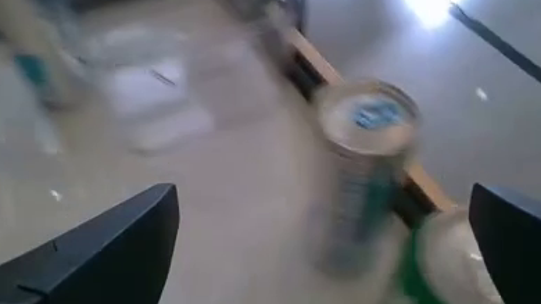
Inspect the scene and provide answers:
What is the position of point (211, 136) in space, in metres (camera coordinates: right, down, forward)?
(-0.050, -0.014, 0.391)

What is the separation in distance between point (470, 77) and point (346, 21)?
58.4cm

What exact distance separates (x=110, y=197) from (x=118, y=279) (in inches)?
11.45

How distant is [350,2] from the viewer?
205.3cm

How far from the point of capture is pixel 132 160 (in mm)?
375

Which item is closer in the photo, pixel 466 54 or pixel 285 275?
pixel 285 275

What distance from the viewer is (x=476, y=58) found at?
180.8cm

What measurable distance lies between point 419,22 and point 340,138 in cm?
194.2

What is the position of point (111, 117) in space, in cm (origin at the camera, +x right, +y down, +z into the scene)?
(-14.2, -3.1, 40.5)

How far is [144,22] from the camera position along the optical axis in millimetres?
491

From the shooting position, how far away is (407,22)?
1.955 m

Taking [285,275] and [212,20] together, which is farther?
[212,20]

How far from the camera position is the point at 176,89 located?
16.82 inches

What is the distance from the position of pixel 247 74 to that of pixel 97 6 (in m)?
0.210

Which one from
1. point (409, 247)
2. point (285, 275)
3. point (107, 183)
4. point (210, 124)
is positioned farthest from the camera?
point (210, 124)

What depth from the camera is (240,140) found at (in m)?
0.388

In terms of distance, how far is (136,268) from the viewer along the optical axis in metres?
0.086

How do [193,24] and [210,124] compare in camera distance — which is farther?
[193,24]

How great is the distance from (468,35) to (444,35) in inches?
4.29

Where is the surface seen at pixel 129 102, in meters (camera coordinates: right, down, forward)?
(-0.129, -0.047, 0.417)

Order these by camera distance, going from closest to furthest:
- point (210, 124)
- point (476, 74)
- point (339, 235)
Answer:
point (339, 235) < point (210, 124) < point (476, 74)

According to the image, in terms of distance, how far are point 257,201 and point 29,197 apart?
176 mm

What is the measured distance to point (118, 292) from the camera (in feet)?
0.263
